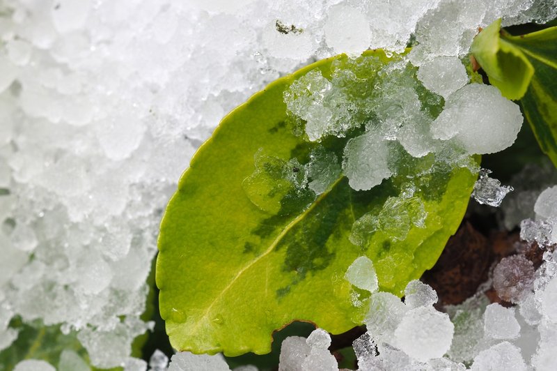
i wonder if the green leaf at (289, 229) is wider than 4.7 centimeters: Nope.
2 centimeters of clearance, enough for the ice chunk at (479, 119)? Yep.
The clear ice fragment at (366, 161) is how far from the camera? 13.1 centimeters.
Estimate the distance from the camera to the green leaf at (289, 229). 13.4 centimeters.
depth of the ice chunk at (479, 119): 12.7 centimeters.
